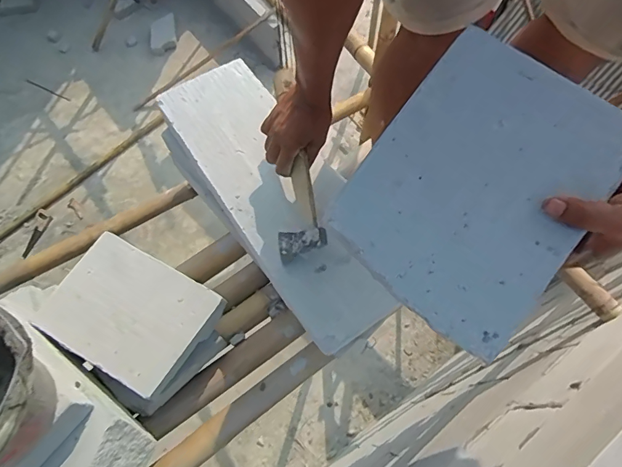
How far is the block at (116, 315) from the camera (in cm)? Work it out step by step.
Edge pixels: (68, 273), (190, 352)
Real size: about 25.4 cm
Size in pixels = sqrt((190 - 68)^2 + (352 - 273)^2) = 145 px
Focal length: about 410 px
Depth = focal length * real size / size in pixels = 410 * 25.4 / 145 = 71.8 cm
